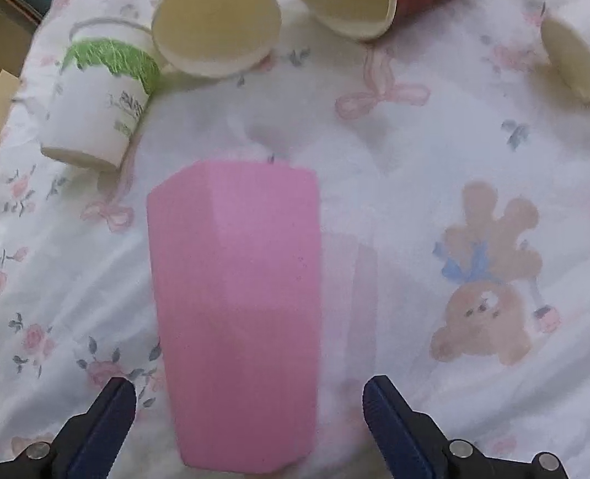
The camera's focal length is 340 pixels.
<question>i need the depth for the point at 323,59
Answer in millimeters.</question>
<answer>180</answer>
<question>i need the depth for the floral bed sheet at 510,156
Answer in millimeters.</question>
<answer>138</answer>
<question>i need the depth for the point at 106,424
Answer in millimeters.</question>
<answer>76</answer>
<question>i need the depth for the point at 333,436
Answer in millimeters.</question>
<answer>117</answer>
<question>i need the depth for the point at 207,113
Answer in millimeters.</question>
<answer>187</answer>
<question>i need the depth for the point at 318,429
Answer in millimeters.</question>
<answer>120</answer>
